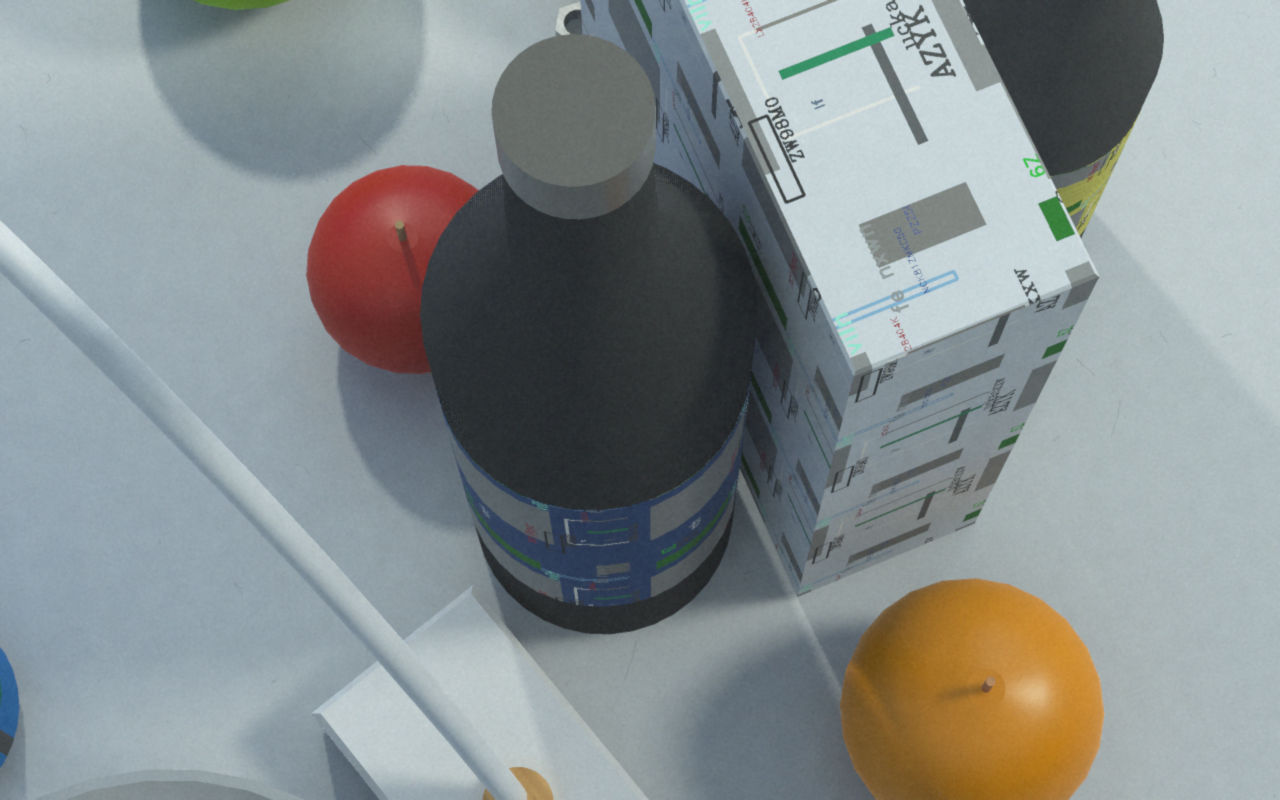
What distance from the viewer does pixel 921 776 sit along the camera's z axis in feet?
2.242

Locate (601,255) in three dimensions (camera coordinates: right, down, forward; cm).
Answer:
(-0.8, -2.8, 50.6)

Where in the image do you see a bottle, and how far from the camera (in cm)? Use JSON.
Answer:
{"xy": [591, 349], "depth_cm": 54.0}

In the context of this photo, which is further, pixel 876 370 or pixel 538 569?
pixel 538 569

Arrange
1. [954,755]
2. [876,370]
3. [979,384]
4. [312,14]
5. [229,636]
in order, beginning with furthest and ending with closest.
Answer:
[312,14] > [229,636] > [954,755] > [979,384] > [876,370]

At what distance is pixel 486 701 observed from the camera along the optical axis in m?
0.720

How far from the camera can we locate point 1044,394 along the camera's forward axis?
77.0 cm

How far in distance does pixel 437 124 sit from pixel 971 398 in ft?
0.826

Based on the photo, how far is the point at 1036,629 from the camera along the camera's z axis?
69.0 centimetres

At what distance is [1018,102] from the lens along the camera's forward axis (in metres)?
0.635

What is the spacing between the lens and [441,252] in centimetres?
57.7

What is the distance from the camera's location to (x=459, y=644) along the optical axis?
72.4 centimetres

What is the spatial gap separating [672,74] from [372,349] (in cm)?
16.4

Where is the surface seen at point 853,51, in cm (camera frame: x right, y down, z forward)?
(4.6, -7.5, 56.0)

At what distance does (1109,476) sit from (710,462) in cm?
19.4

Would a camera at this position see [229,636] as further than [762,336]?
Yes

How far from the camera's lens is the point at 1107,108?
63.9cm

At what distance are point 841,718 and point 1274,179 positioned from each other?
22.1cm
